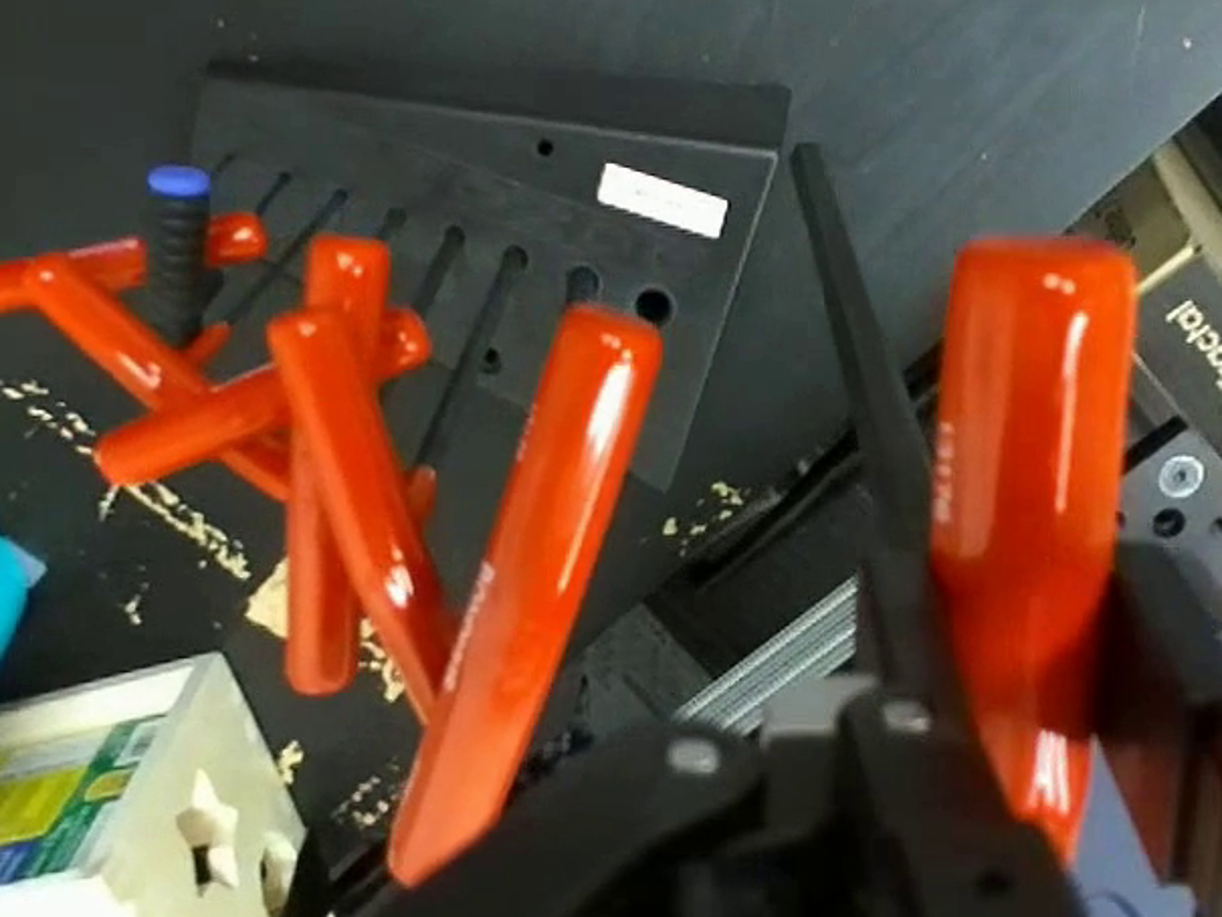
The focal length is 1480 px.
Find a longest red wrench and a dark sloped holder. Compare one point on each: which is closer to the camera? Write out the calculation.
Longest red wrench: at (1035, 380), depth: about 16.0 cm
Dark sloped holder: at (697, 130), depth: about 52.3 cm
Depths: 16.0 < 52.3
Closer: longest red wrench
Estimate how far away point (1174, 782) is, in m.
0.138
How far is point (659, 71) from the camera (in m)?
0.515
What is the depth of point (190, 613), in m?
0.597
